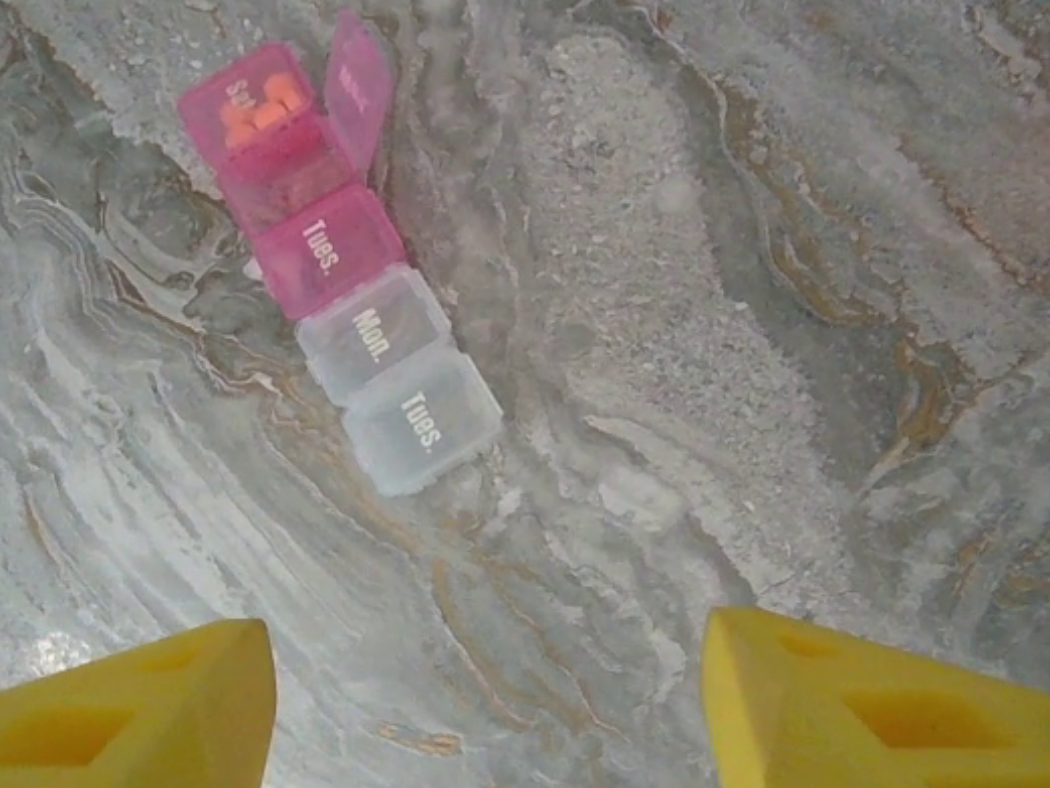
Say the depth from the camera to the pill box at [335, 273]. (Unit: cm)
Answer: 22.7 cm from the camera.
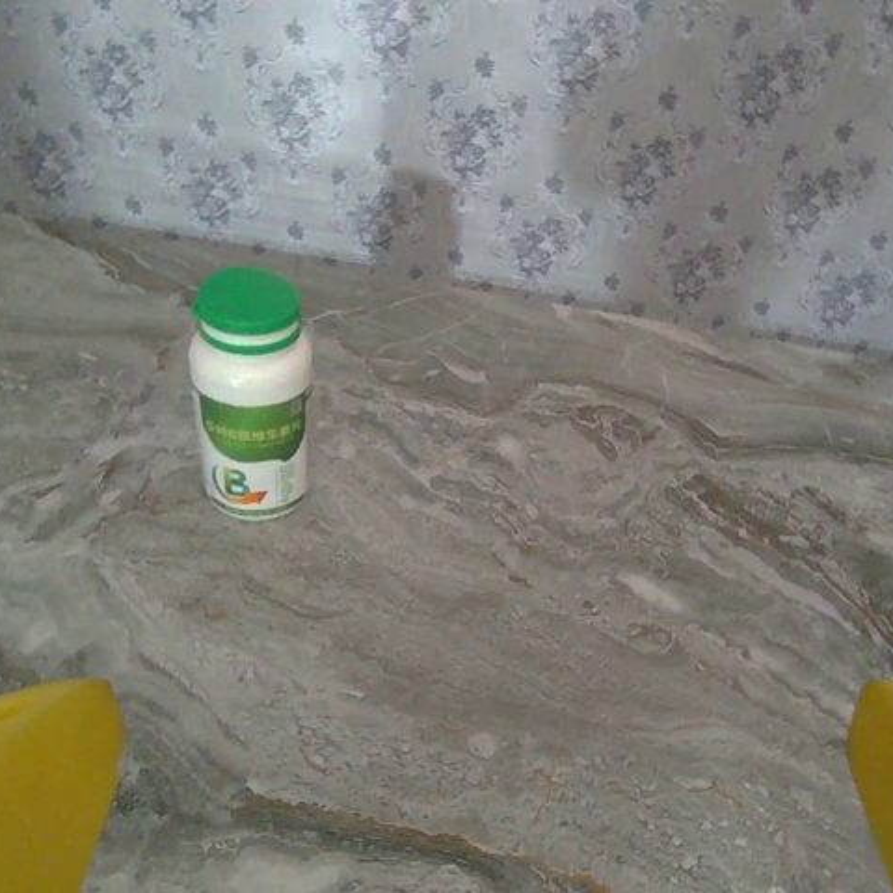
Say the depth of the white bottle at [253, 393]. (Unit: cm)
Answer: 29.0 cm from the camera.
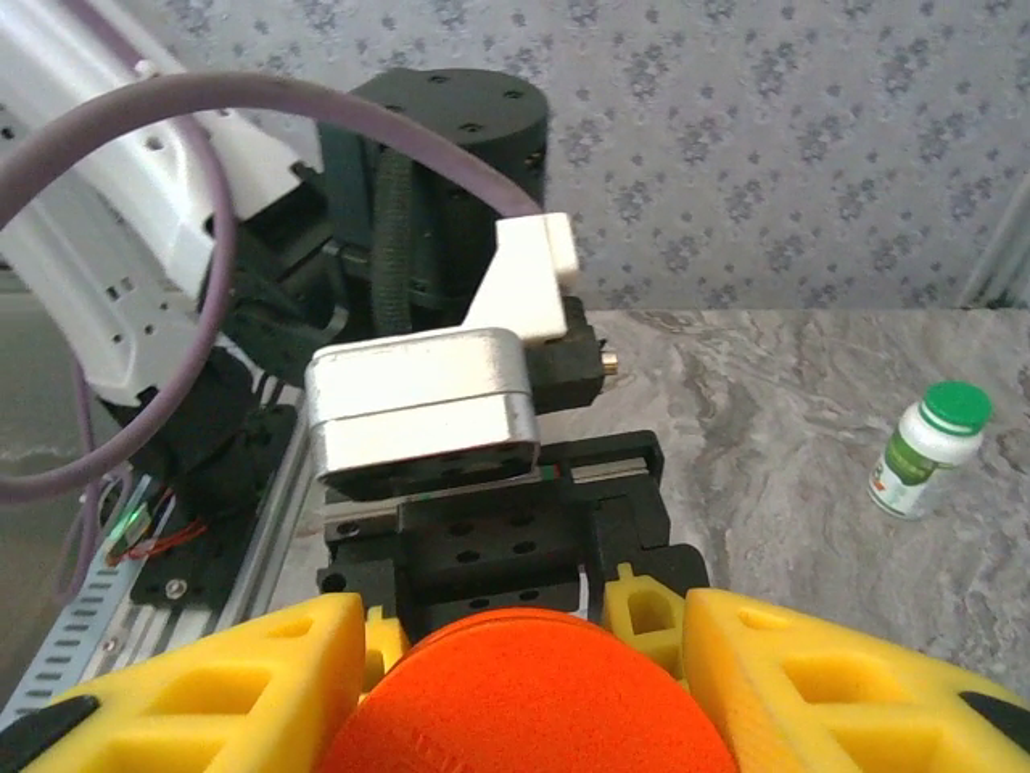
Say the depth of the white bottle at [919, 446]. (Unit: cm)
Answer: 43.6 cm from the camera.
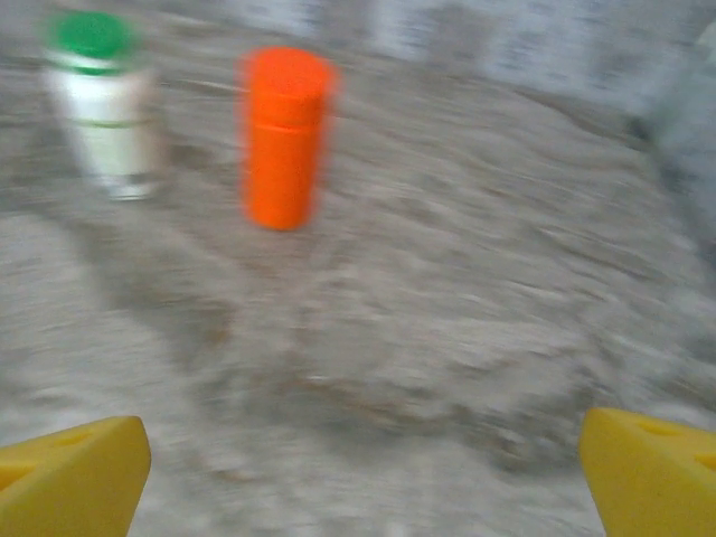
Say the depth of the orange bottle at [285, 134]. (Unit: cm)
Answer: 24.6 cm from the camera.
